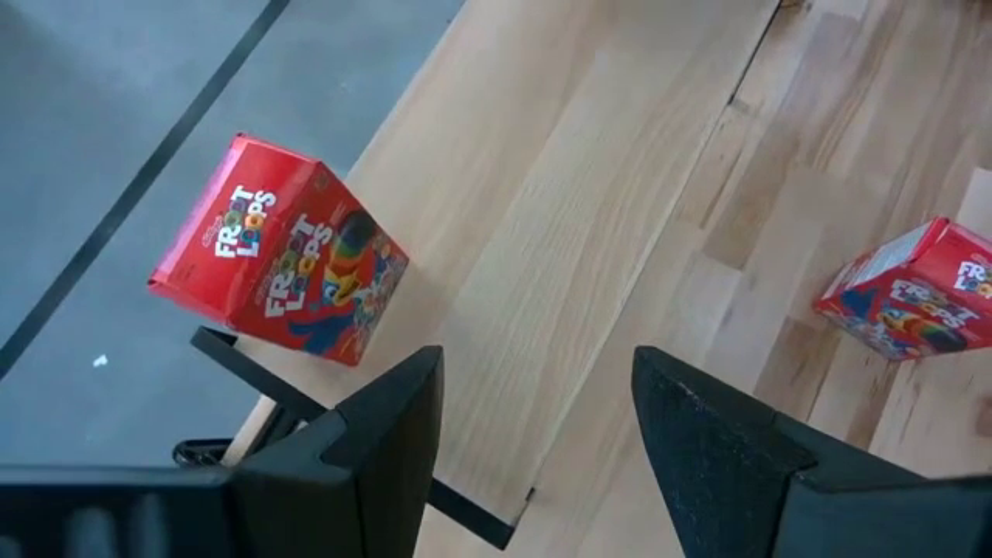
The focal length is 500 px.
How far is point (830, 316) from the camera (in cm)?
39.8
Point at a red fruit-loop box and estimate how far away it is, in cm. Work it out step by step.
Position in the image: (282, 254)
Endpoints: (247, 334), (329, 169)
Size in the image = sqrt((329 - 247)**2 + (334 - 169)**2) = 184 px
Actual size ~ 7.2 cm
Distance from the camera = focal length * actual size / size in the image = 500 * 7.2 / 184 = 19.6 cm
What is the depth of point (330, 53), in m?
1.669
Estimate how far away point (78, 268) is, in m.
1.549
